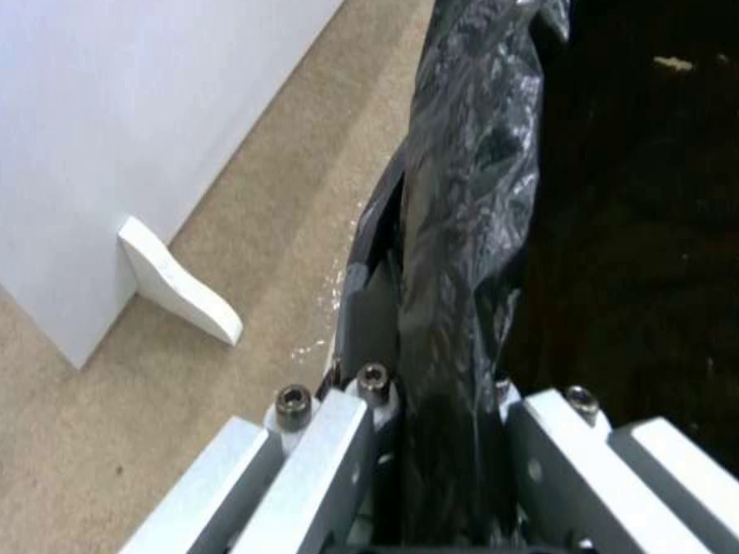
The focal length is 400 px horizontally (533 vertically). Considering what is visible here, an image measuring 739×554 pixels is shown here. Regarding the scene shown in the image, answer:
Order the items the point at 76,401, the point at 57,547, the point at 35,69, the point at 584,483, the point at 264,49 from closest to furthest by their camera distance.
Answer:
the point at 584,483 → the point at 35,69 → the point at 57,547 → the point at 76,401 → the point at 264,49

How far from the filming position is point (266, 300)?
56.1 cm

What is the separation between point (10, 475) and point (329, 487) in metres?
0.544

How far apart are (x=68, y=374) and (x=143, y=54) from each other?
0.300 meters

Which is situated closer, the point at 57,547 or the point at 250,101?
the point at 57,547

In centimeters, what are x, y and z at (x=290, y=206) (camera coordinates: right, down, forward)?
(-12.4, -8.4, 63.3)

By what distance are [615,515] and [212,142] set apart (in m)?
0.603

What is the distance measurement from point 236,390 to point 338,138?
37.5 cm

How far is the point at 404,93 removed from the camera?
0.794 meters

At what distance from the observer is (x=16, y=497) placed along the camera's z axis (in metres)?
0.422

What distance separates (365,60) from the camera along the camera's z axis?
811 mm

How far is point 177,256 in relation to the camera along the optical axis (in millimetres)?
564

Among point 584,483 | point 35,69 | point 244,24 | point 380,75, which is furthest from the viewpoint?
point 380,75

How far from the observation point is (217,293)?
0.552m

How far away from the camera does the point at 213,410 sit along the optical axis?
49.0 cm

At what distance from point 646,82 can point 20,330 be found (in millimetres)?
652

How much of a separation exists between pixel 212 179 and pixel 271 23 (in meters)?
0.206

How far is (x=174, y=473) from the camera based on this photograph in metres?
0.456

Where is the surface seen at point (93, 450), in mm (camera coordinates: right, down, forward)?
(-315, 149, 451)

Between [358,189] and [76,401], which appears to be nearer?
[76,401]

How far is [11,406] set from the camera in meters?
0.457

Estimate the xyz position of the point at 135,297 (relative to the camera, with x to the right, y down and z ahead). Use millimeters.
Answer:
(-312, 21, 531)
